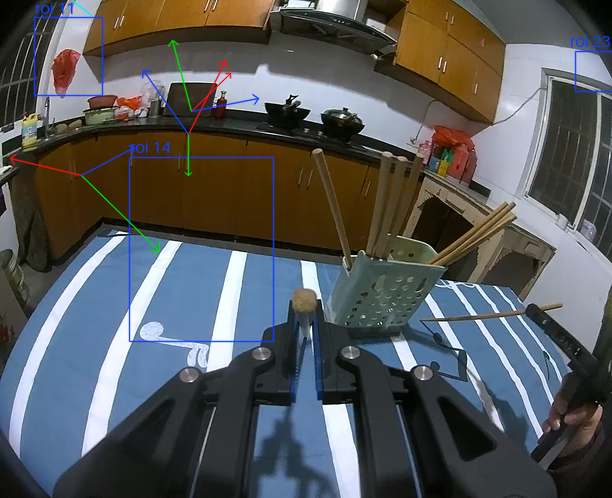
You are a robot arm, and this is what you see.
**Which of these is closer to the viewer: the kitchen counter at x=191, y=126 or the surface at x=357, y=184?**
The kitchen counter at x=191, y=126.

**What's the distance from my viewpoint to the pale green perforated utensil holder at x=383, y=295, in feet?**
About 0.9 feet.

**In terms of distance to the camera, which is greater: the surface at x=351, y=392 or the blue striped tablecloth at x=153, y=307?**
The blue striped tablecloth at x=153, y=307.

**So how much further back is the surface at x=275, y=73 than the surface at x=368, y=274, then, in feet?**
About 3.9 feet.

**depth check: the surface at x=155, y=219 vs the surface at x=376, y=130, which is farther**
The surface at x=376, y=130.

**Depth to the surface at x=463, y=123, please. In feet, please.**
About 5.7 feet.

